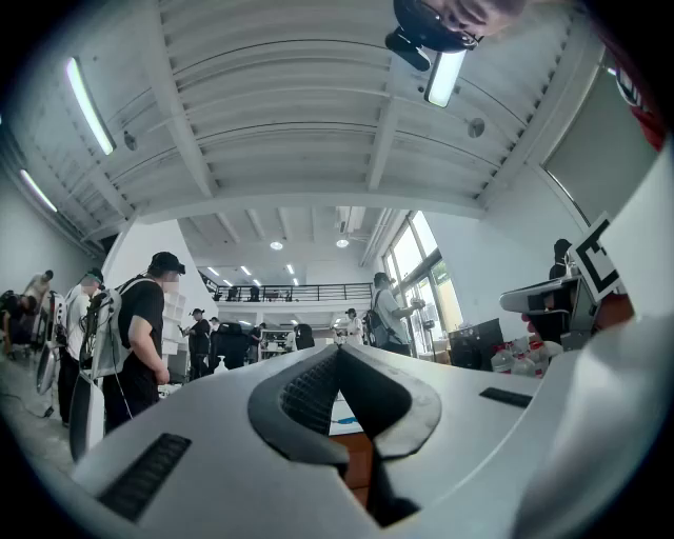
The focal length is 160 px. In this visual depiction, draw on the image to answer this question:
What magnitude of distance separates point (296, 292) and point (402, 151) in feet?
22.364

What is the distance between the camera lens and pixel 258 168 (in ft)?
5.276

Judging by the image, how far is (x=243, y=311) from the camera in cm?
653.0

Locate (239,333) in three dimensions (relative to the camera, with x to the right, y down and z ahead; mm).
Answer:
(-1438, 971, 2033)

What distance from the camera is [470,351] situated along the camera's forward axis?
69.59 inches

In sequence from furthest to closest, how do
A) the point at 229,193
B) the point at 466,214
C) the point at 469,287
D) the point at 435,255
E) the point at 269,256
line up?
the point at 269,256 > the point at 435,255 > the point at 469,287 > the point at 466,214 > the point at 229,193

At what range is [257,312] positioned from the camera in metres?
6.592

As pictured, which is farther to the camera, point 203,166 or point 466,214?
point 466,214

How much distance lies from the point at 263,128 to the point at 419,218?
478.8 centimetres

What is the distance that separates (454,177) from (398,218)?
3599mm

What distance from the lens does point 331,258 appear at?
26.116 ft

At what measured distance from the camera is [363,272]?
26.322ft

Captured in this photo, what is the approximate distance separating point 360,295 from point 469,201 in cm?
608.3

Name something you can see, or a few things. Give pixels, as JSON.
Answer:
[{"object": "squeegee", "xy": [344, 420]}]

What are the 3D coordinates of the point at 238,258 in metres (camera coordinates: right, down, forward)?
(-4.984, -0.442, 7.286)

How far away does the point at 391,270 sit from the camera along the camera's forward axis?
686.6 cm

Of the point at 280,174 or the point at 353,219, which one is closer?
the point at 280,174

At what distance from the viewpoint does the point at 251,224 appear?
6.880m
